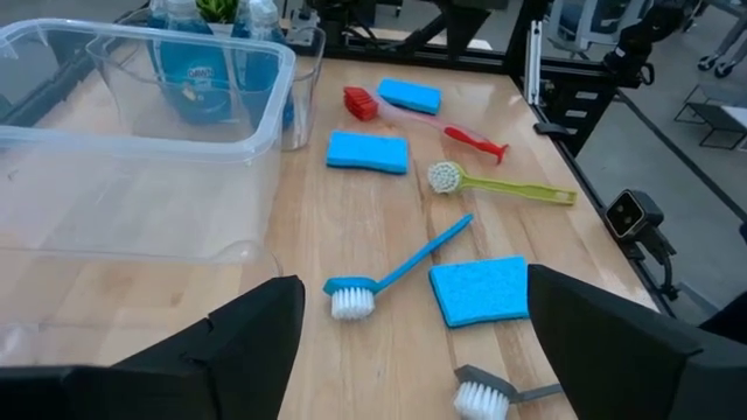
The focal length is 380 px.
Q1. which way in the cam pic up or down so the jaws face the sponge at pixel 479,286
A: down
B: up
A1. A

Q2. which way in the cam pic up or down so the jaws face the blue bottle at pixel 255,23
A: up
B: down
A2. A

Q3. Must the end effector translate rightward to align with the sponge at pixel 479,286?
A: No
B: Yes
A3. B

Q4. What's the sideways correction so the jaws line up with the blue bottle at pixel 255,23?
A: right 15 centimeters
B: left 15 centimeters
A4. B

Q5. Tell me whether the jaws would still fall short of the blue bottle at pixel 255,23 once pushed 20 centimeters along their axis.
A: Yes
B: No
A5. A

Q6. Determine if the end effector, advanced 52 centimeters along its pointing direction, would still be short of the sponge at pixel 479,286.
A: Yes
B: No
A6. B

